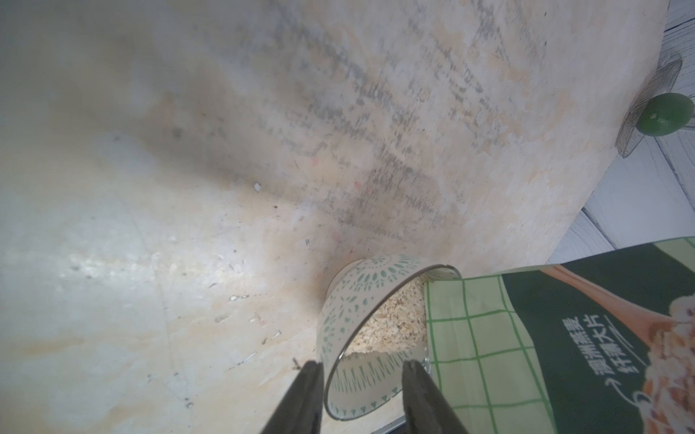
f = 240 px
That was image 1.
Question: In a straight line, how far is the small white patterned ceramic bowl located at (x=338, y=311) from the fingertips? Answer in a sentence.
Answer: Right now, the small white patterned ceramic bowl located at (x=338, y=311) is 41 millimeters from the gripper tips.

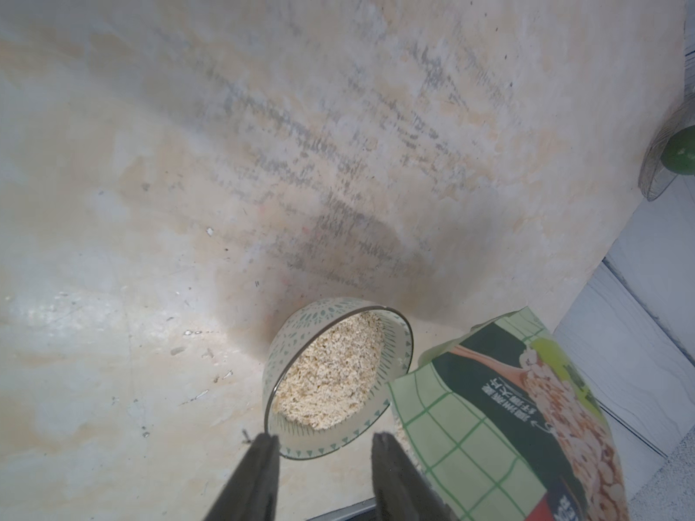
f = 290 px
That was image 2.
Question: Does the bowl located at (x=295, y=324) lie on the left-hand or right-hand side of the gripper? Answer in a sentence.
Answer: Compared with the jaws, the bowl located at (x=295, y=324) is off to the left.

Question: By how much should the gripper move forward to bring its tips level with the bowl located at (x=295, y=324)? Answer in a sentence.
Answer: The bowl located at (x=295, y=324) lies ahead of the gripper tips, along the gripper axis, by 88 millimeters.

